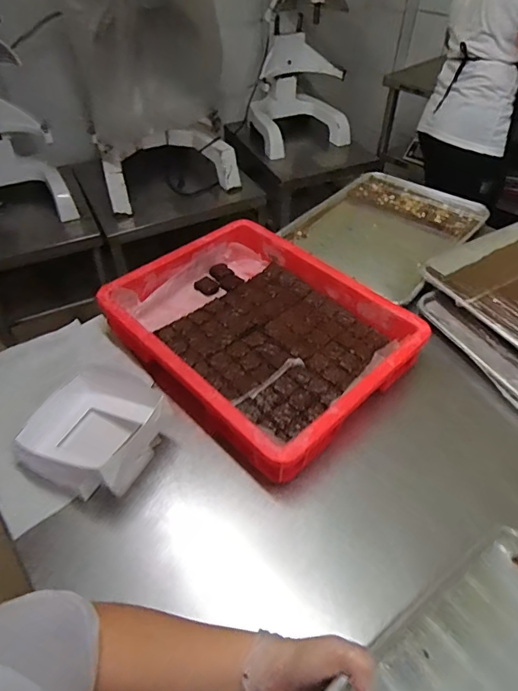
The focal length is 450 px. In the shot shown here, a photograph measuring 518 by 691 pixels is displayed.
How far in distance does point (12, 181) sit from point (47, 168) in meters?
0.212

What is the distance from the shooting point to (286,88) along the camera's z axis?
6.841 ft

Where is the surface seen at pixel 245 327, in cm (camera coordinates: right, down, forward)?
(-2.3, -3.1, 78.5)

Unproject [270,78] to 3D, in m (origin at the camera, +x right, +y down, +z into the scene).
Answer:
(0.050, -1.162, 1.978)

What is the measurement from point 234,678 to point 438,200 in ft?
3.374

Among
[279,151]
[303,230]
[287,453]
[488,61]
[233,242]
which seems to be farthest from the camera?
[279,151]

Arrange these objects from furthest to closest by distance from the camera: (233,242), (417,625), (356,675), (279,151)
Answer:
(279,151) → (233,242) → (417,625) → (356,675)

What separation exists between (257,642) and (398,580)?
20.7 cm

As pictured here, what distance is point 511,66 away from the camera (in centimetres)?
130.8

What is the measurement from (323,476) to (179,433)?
0.209 metres

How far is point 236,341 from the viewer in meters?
0.764

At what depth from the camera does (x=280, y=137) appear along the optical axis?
197.4 centimetres

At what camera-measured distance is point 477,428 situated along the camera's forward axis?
2.238 ft

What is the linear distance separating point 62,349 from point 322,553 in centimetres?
53.6

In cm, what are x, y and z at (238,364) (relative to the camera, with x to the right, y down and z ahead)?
(-3.3, 3.1, 72.3)

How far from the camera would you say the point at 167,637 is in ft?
1.287

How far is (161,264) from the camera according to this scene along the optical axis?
0.825m

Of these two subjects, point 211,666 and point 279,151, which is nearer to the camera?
point 211,666

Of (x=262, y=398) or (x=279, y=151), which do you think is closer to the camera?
(x=262, y=398)

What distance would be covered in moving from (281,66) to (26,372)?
5.992 feet

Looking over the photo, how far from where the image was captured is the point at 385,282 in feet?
2.968

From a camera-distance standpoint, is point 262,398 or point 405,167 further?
point 405,167

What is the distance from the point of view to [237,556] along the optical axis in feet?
1.836
